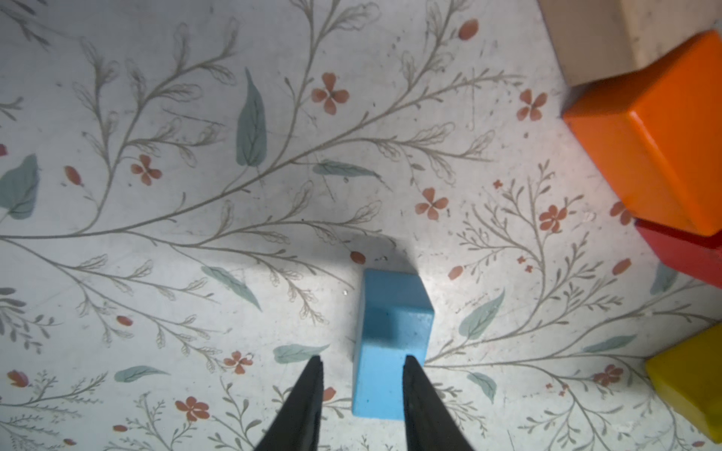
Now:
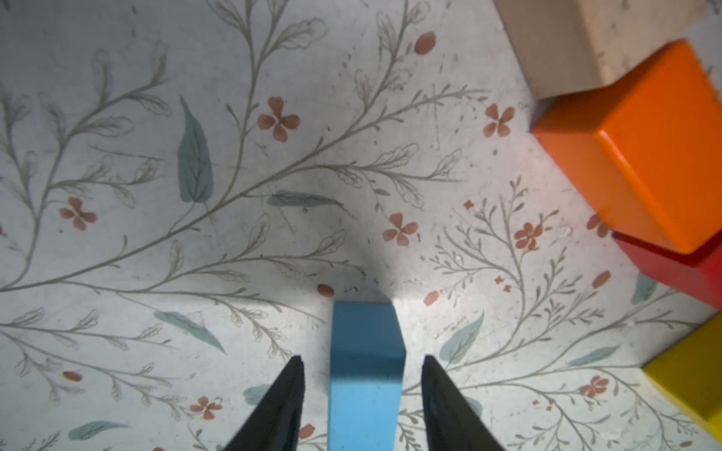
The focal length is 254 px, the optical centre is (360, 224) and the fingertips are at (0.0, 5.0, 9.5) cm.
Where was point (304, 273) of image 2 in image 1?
[339, 239]
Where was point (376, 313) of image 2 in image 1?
[403, 283]
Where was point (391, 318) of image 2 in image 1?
[416, 289]
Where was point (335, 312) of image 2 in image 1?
[365, 279]
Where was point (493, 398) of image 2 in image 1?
[508, 377]
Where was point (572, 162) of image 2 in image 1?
[600, 146]
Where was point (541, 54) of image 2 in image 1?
[577, 42]
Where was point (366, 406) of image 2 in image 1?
[390, 370]
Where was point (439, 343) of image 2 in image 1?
[459, 318]
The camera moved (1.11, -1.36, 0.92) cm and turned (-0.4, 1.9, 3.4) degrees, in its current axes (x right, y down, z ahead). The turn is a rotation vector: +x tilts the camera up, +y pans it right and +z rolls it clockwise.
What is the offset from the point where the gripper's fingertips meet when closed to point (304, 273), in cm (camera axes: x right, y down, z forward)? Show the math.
Match in image 1: (339, 239)
Lens distortion: small
Corrected for the turn = (339, 239) rotated by (0.4, -1.9, -3.4) degrees = (331, 239)
Parallax in y = 239 - 273 = -34 px
Pixels from centre = 239 - 224 = 15 px
Depth = (focal length * move down - pixels from centre * move ahead) / parallax = (254 * (-1.36) - 15 * 0.92) / (-34) = (-345.44 - 13.8) / (-34) = -359.24 / (-34) = 10.6 cm
Right of the camera ≈ -2.4 cm
Down from the camera ≈ 1.9 cm
Offset = (right, down, depth) - fingertips = (-2.4, 1.9, 10.6) - (0.0, 5.0, 9.5) = (-2.4, -3.1, 1.1) cm
Is that point where the fingertips would close? no
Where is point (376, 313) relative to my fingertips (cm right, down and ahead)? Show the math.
Match in image 1: (403, 283)
Lens distortion: small
Corrected for the turn = (403, 283) rotated by (0.4, -1.9, -3.4) degrees = (398, 278)
Parallax in y = 278 - 313 = -35 px
Pixels from centre = 278 - 224 = 54 px
Depth = (focal length * move down - pixels from centre * move ahead) / parallax = (254 * (-1.36) - 54 * 0.92) / (-35) = (-345.44 - 49.68) / (-35) = -395.12 / (-35) = 11.3 cm
Right of the camera ≈ 0.7 cm
Down from the camera ≈ 3.7 cm
Offset = (right, down, depth) - fingertips = (0.7, 3.7, 11.3) - (0.0, 5.0, 9.5) = (0.7, -1.3, 1.8) cm
Is that point where the fingertips would close? no
